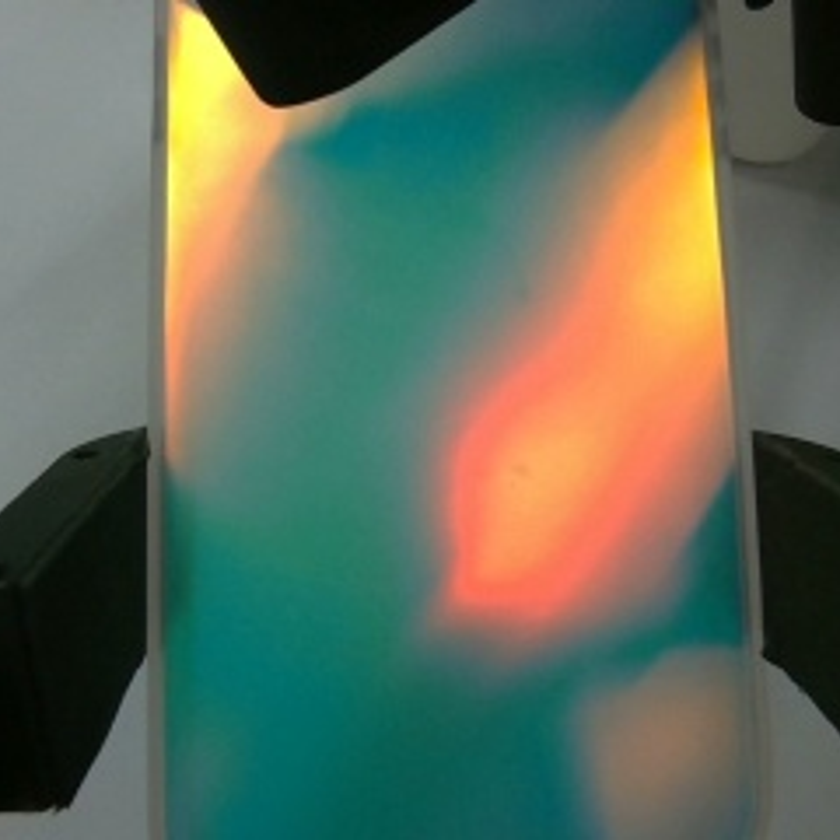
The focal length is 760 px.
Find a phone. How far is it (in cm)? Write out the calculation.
Pixel: (453, 663)
Opposite edges: (162, 420), (733, 420)
Size in pixels = 733 - 162 = 571 px
Physical size: about 6.1 cm
Distance from the camera = focal length * physical size / size in pixels = 760 * 6.1 / 571 = 8.1 cm
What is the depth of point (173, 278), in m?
0.082
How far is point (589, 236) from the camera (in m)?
0.082
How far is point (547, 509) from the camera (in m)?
0.079
